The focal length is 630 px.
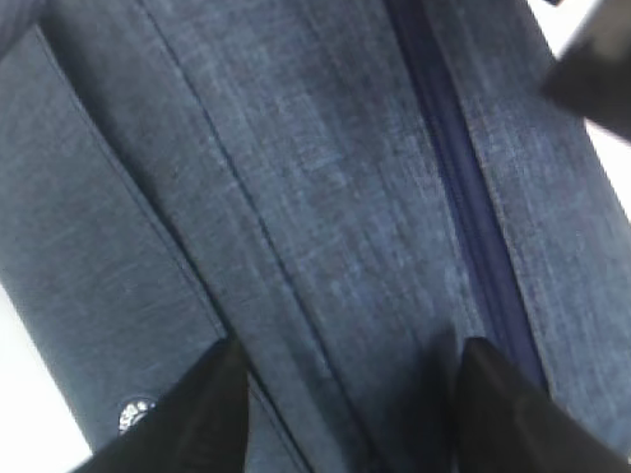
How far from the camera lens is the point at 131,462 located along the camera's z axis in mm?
80

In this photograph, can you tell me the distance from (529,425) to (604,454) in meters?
0.010

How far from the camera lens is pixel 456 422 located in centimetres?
11.9

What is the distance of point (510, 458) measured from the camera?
0.290 ft

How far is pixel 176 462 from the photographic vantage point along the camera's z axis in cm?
8.1

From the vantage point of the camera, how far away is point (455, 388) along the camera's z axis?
4.78 inches

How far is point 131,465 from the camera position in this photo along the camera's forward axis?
0.260 feet

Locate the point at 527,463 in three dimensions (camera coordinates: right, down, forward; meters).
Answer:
(0.027, 0.029, 0.082)

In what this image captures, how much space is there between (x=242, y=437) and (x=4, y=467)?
0.617ft

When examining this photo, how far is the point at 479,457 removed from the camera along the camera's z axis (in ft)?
0.340

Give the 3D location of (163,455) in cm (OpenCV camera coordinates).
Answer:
(-1.9, 2.8, 8.2)

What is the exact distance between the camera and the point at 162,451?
82 millimetres

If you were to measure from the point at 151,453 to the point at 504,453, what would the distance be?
0.049m

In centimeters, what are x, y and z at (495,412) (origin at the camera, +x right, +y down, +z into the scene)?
(2.7, 2.7, 9.5)

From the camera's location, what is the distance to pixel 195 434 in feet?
0.292
